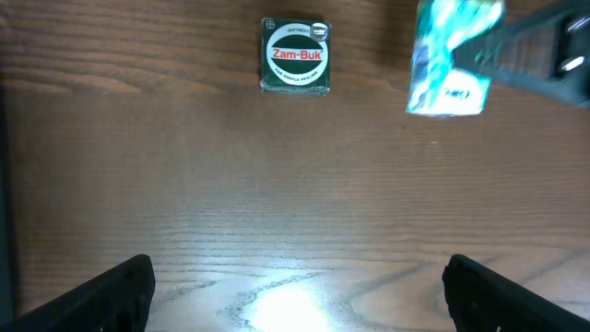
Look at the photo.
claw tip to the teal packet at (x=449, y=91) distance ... 17.8 centimetres
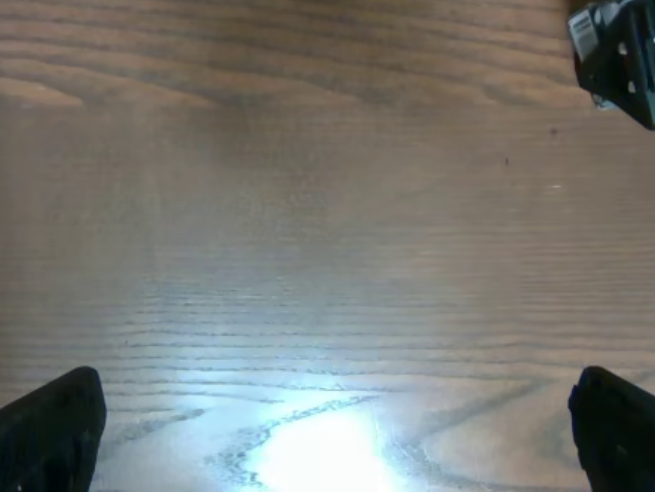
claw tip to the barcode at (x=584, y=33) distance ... 29.7 centimetres
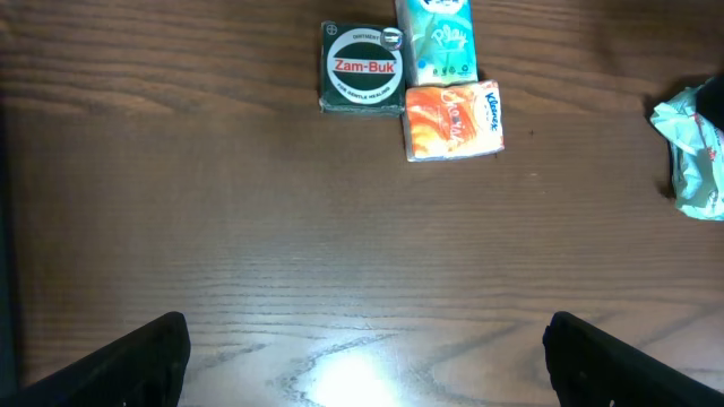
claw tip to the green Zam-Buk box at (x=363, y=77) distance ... 21.6 centimetres
